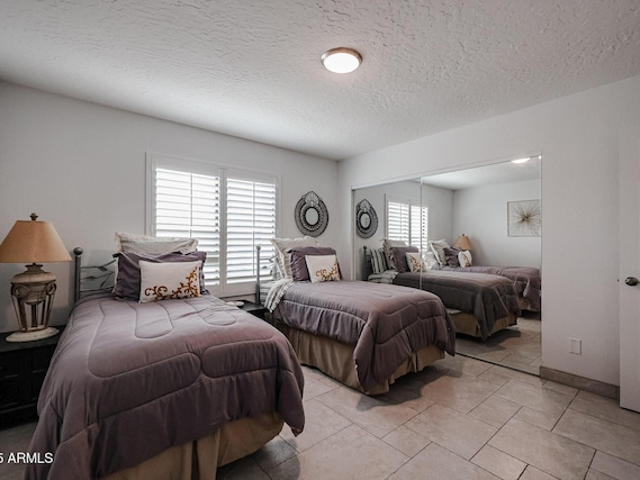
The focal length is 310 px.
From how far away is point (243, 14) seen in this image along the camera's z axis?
1765 mm

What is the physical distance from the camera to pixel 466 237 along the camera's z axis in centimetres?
346

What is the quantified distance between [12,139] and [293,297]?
2.71m

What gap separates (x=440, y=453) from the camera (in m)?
1.77

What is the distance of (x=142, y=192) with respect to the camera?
10.5 feet

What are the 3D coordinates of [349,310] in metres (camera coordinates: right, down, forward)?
(0.25, 0.59, 2.56)

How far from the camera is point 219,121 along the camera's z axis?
3.39 metres

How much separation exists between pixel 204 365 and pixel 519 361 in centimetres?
296

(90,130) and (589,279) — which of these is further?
(90,130)

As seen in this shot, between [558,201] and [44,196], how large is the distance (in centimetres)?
450

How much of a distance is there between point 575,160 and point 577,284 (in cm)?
107

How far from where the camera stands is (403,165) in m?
3.96

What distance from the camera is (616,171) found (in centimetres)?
233

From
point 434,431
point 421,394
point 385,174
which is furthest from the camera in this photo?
point 385,174

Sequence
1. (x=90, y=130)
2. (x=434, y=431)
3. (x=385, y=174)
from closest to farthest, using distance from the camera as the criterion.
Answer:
(x=434, y=431) → (x=90, y=130) → (x=385, y=174)

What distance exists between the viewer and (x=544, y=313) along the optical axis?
8.96ft

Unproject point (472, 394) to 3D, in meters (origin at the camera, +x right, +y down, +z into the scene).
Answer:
(1.26, 1.26, 2.46)

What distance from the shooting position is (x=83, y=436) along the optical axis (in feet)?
3.98

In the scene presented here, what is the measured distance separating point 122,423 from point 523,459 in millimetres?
2072

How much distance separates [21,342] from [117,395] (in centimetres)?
152

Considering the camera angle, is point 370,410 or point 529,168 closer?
point 370,410

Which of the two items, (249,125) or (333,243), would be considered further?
(333,243)

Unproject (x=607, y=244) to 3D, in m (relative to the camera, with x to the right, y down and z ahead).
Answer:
(2.34, 0.04, 2.39)
